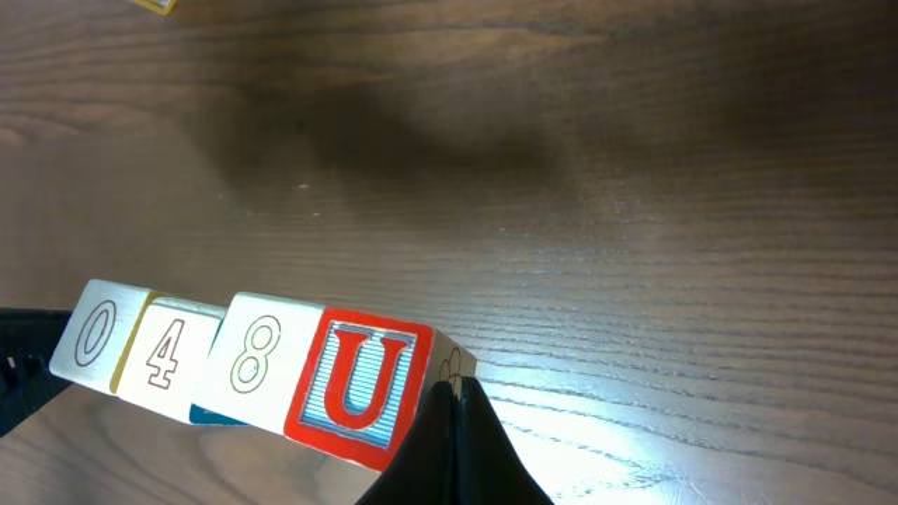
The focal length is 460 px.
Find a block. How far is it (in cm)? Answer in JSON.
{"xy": [267, 331], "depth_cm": 10.6}
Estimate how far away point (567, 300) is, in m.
0.20
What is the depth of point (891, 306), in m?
0.15
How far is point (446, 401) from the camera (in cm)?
8.2
